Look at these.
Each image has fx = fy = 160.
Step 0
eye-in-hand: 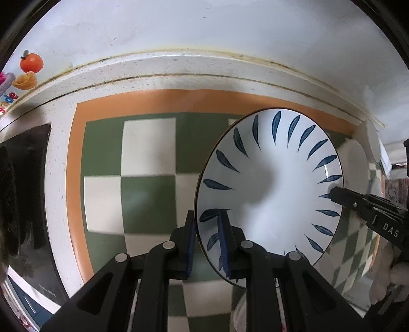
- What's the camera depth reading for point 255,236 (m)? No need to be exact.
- Maybe 0.16 m.
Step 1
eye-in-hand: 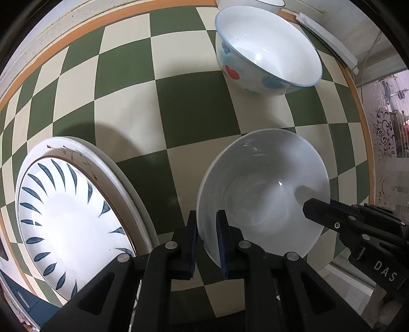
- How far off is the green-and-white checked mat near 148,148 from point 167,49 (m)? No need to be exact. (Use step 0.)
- Around 0.15 m, point to point.
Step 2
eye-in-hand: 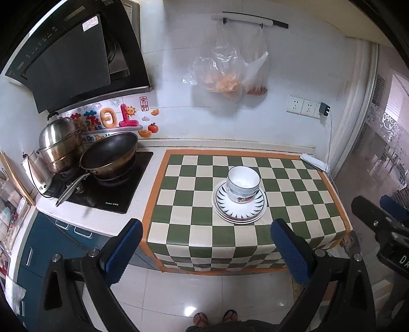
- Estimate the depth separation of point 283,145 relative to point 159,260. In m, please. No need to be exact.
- 0.26 m, approximately.
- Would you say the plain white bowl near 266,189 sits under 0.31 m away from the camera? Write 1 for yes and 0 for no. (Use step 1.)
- 1
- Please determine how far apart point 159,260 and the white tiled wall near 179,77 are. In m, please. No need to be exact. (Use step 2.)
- Approximately 0.79 m.
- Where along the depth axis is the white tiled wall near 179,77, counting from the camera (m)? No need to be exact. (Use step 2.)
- It's roughly 0.60 m from the lens.
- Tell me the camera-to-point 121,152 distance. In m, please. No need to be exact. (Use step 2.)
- Approximately 0.69 m.
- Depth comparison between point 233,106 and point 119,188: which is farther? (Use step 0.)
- Point 233,106 is deeper.
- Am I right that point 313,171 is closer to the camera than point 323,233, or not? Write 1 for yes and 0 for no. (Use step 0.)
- 0
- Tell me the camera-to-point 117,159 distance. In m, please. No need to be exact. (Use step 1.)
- The depth is 0.14 m.
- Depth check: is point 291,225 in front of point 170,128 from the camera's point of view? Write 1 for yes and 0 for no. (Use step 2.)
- 1
